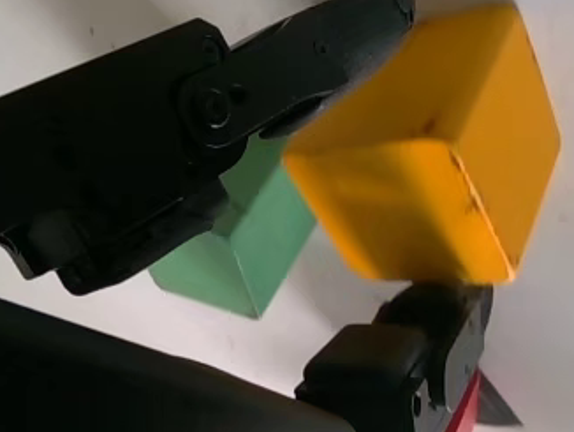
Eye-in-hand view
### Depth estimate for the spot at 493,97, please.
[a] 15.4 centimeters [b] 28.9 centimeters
[a] 15.4 centimeters

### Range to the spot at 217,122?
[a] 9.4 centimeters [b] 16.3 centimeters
[a] 9.4 centimeters

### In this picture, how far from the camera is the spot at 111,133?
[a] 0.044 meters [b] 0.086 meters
[b] 0.086 meters

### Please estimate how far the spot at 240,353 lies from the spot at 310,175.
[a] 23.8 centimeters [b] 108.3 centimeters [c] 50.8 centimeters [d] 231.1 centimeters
[a] 23.8 centimeters

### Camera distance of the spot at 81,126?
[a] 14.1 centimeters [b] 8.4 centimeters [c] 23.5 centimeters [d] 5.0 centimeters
[b] 8.4 centimeters

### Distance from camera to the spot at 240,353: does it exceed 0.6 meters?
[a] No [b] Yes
[a] No

